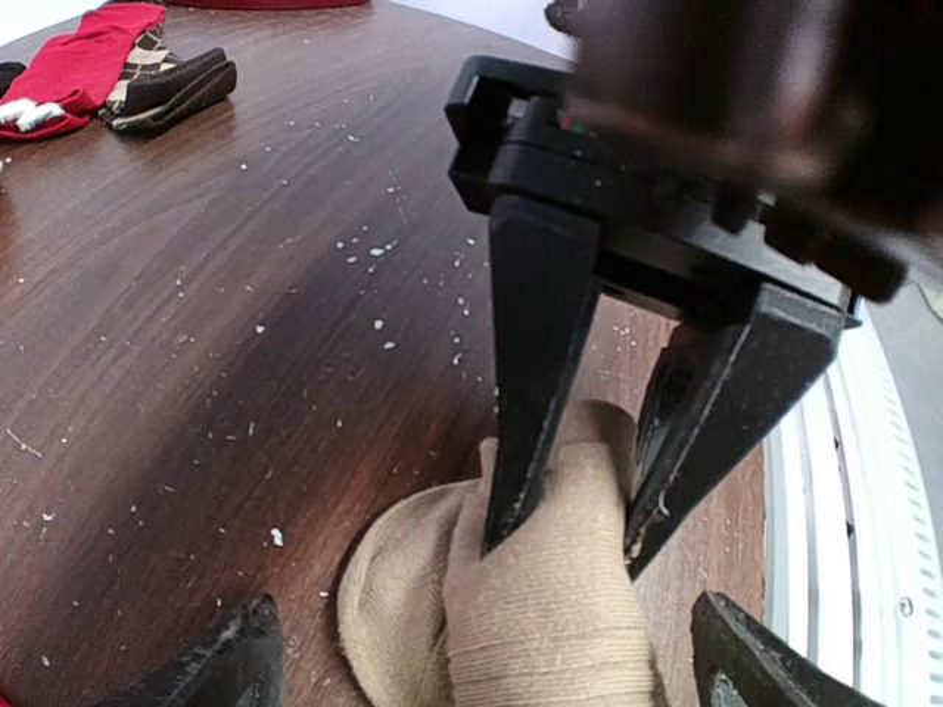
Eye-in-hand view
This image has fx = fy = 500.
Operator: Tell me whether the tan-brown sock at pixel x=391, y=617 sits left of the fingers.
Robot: yes
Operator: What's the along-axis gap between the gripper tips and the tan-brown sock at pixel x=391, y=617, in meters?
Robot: 0.010 m
